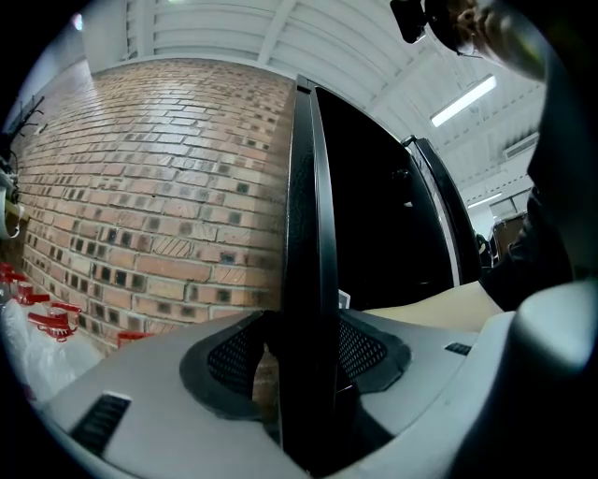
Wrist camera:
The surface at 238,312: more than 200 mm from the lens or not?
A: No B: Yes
B
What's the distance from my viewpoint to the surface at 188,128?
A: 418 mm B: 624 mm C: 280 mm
A
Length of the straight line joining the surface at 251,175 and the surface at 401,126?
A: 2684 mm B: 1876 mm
A
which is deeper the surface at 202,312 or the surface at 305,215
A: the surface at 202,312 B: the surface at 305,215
A
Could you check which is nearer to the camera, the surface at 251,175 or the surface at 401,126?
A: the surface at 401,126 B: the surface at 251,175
B
